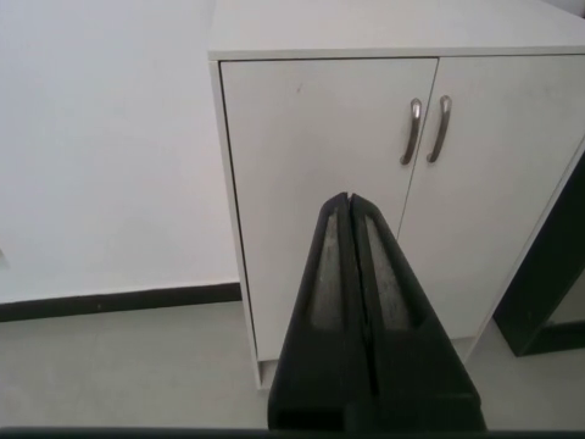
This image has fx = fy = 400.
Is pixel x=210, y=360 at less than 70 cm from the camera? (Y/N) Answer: N.
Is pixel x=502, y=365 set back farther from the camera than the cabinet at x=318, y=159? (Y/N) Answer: Y.
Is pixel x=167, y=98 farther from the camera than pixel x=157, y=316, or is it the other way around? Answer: Pixel x=157, y=316.
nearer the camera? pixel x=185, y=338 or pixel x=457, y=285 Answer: Pixel x=457, y=285.
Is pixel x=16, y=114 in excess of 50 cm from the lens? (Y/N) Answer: Y.
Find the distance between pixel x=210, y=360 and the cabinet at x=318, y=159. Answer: 68.1 cm.
